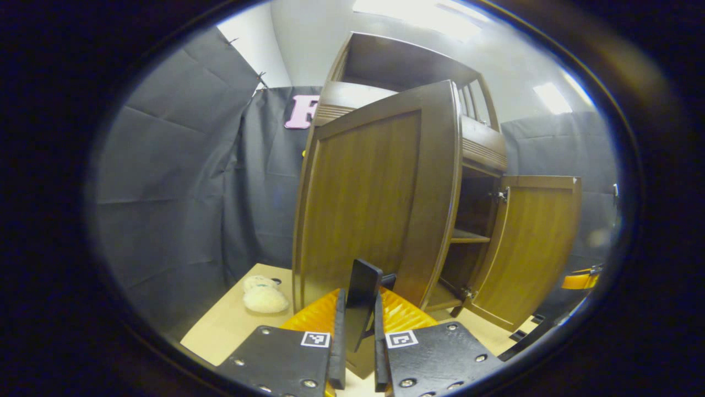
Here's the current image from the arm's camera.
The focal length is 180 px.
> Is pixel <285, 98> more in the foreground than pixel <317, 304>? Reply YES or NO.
NO
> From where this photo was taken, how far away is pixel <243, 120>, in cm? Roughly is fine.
53
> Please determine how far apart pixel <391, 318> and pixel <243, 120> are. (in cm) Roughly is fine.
78
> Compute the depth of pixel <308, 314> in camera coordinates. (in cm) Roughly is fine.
8
